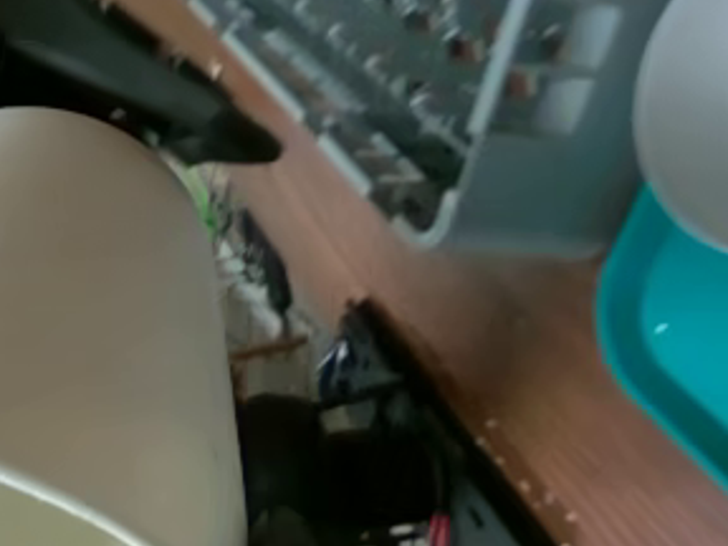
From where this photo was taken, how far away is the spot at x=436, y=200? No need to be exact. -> The depth is 45 centimeters.
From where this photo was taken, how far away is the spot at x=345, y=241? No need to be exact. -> The depth is 67 centimeters.
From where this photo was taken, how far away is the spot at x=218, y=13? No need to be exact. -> The depth is 65 centimeters.
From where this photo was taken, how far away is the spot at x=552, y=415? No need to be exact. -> The depth is 48 centimeters.
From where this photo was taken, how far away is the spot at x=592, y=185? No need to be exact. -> The depth is 41 centimeters.
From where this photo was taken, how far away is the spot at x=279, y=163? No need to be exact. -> The depth is 76 centimeters.
